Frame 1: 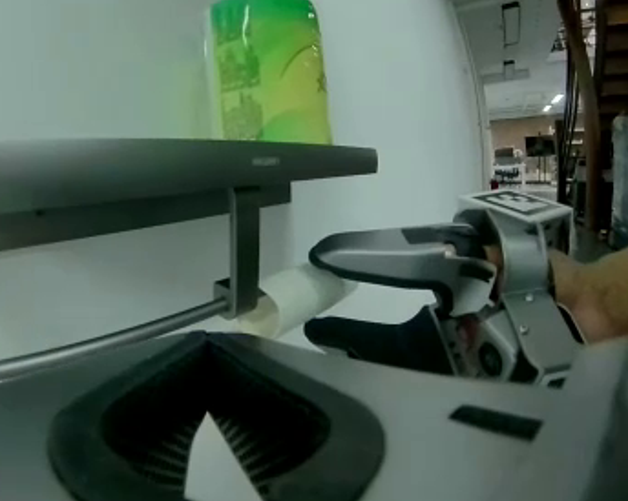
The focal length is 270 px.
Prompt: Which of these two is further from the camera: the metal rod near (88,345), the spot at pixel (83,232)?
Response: spot at pixel (83,232)

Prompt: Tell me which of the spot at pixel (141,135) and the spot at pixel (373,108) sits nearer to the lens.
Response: spot at pixel (141,135)

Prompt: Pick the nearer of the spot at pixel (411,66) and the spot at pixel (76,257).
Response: spot at pixel (76,257)

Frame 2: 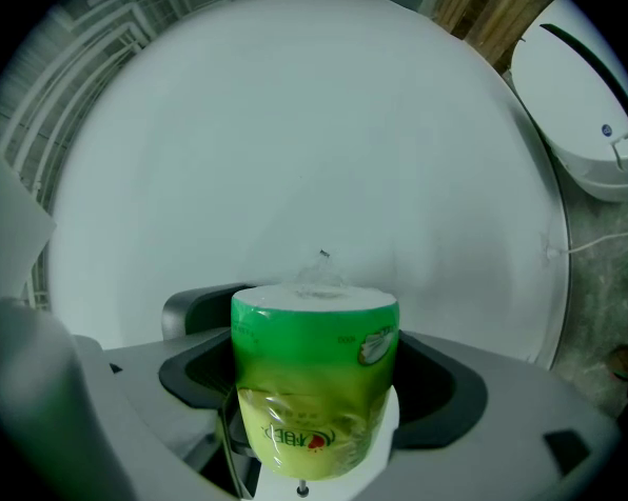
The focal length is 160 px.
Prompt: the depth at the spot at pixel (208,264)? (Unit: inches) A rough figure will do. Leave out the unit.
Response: 6

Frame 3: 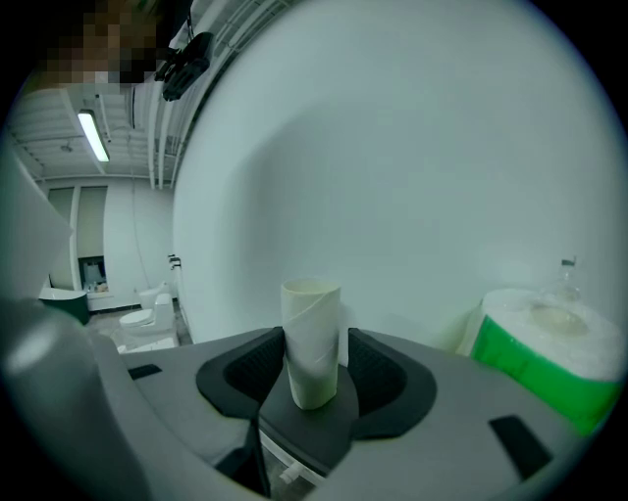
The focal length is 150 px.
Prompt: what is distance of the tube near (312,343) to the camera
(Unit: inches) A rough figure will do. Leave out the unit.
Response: 4

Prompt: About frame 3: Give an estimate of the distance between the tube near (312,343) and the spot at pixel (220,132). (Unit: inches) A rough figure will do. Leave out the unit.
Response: 22

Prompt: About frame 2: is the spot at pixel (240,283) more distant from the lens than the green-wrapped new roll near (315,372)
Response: yep

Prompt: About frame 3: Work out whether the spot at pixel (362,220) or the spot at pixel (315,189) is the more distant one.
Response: spot at pixel (315,189)

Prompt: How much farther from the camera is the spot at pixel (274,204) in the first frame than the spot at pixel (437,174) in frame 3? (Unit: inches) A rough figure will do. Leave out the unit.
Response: 8

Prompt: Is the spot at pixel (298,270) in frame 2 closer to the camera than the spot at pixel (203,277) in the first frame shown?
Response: yep

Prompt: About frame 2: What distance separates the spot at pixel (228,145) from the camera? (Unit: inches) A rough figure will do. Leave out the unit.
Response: 7

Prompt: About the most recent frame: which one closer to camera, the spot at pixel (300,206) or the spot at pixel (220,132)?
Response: spot at pixel (300,206)

